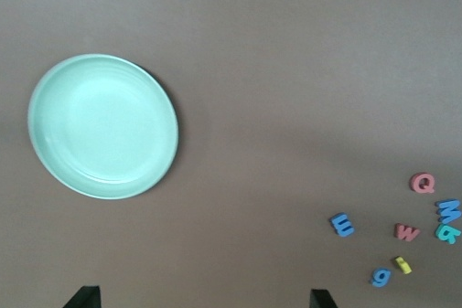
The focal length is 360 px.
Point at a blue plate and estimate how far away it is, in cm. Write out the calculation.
Pixel: (102, 122)
Edge pixels: (48, 71), (158, 181)
Apparent span = √((158 − 48)² + (181 − 71)²) = 156 px
Actual span ≈ 20.2 cm
Distance from the camera = focal length × actual span / apparent span = 360 × 20.2 / 156 = 46.6 cm
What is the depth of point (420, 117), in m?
0.518
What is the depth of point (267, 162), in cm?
52.9
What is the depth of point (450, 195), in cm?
55.8
